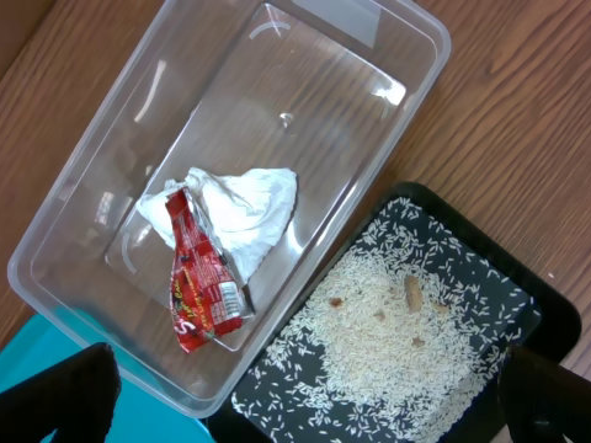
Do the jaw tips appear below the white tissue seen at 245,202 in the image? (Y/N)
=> Y
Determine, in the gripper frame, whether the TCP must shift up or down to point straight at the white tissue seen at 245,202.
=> Down
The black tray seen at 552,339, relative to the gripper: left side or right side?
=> Right
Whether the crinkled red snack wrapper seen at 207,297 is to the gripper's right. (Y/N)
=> N
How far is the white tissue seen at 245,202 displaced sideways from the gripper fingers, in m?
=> Left by 0.055 m
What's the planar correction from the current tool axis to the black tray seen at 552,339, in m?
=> Right by 0.199 m and down by 0.151 m
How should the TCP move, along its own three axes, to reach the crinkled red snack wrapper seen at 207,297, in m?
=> Left by 0.087 m, down by 0.132 m and forward by 0.213 m
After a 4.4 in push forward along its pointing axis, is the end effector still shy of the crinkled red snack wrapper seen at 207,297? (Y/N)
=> Y
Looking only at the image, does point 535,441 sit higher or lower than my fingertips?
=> Lower
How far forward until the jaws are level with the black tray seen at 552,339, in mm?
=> Roughly 183 mm
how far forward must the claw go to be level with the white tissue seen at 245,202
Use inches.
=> Roughly 9.8 in
